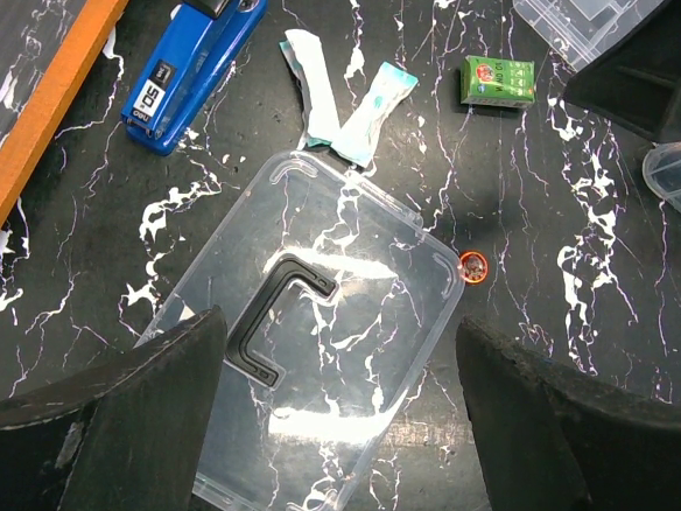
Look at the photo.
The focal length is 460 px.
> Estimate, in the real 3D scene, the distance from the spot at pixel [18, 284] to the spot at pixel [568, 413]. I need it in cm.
32.5
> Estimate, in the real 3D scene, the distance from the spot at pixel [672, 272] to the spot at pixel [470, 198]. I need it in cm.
19.8
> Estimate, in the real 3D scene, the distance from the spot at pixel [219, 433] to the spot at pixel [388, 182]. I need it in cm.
21.5
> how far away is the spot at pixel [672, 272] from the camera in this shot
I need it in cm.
39.2
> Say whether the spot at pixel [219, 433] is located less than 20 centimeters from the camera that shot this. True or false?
False
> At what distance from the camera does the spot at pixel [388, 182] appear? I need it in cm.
35.0
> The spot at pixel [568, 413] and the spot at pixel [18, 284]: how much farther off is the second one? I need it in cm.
21.5
